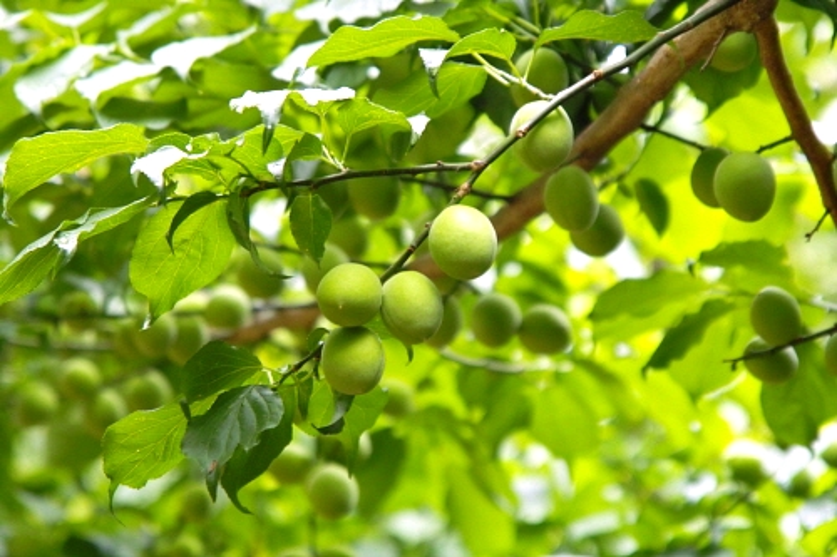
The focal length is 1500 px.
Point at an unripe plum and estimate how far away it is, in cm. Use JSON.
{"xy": [462, 243], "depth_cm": 65.2}
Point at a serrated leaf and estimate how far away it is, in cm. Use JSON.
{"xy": [380, 39], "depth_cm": 68.7}
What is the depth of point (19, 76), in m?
0.856
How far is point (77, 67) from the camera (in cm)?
84.3
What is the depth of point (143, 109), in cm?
86.1
